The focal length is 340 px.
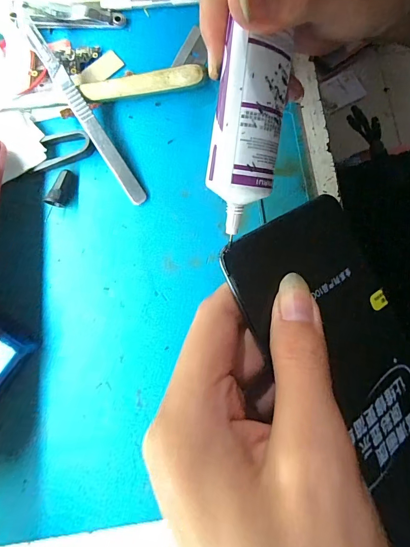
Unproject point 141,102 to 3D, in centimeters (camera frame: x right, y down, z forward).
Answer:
(-3.9, -11.0, 19.5)

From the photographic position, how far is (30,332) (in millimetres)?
202

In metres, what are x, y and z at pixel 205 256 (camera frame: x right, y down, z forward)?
(0.002, -0.014, 0.196)

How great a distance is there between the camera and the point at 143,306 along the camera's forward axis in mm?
200

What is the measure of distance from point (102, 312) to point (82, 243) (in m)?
0.041

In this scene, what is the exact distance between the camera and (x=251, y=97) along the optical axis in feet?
0.383

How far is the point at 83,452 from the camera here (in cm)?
20.6

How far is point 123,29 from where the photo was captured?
0.642 ft

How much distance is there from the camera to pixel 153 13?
7.62 inches

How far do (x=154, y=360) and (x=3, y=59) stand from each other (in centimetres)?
20.2

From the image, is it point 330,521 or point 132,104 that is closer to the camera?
point 330,521

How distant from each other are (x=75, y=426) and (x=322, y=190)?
0.606 ft

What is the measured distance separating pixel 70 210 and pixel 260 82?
136mm

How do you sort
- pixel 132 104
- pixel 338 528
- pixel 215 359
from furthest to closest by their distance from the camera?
pixel 132 104
pixel 215 359
pixel 338 528

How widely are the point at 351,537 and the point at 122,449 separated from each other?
12.4cm

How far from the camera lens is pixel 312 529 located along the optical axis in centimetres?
10.8

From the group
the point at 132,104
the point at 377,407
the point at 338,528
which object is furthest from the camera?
the point at 132,104

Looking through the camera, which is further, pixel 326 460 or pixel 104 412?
pixel 104 412

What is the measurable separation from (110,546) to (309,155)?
230 millimetres

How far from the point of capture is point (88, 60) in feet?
0.644

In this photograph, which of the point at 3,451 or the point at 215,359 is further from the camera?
the point at 3,451

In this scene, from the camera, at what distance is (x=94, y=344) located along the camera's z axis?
0.203m

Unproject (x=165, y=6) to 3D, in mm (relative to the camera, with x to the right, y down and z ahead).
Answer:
(-27, -180, 190)
